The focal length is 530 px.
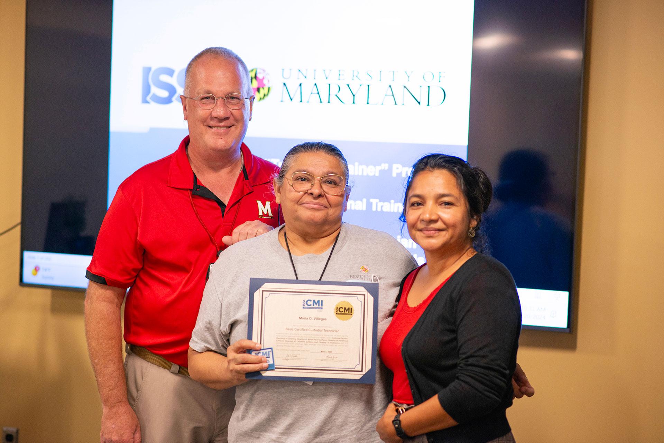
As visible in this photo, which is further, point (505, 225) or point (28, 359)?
point (28, 359)

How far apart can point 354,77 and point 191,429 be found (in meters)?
1.82

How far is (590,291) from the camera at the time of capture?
2607 millimetres

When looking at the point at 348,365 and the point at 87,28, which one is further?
the point at 87,28

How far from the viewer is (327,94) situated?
9.05 ft

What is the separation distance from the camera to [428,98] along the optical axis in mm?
2674

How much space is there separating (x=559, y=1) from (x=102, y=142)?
8.18 ft

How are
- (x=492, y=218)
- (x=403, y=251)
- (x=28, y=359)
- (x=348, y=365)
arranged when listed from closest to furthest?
(x=348, y=365) → (x=403, y=251) → (x=492, y=218) → (x=28, y=359)

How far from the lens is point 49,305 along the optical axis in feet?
10.4

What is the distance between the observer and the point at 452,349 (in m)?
1.42

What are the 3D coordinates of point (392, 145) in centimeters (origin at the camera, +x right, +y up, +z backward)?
(31, 40, -272)

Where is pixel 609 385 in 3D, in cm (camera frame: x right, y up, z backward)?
(138, -81, -262)

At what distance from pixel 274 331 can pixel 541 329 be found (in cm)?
162

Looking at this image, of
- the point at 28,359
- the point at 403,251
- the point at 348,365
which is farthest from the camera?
the point at 28,359

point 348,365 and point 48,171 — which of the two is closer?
point 348,365

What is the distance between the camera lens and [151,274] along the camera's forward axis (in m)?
1.96

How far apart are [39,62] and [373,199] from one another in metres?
2.05

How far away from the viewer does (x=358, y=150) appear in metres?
2.74

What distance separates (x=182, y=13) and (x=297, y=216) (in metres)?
1.81

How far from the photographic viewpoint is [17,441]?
328 centimetres

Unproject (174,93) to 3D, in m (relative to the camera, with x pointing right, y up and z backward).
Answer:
(-0.86, 0.70, -2.89)

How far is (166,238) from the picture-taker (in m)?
1.89

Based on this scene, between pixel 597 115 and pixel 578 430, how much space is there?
1578mm
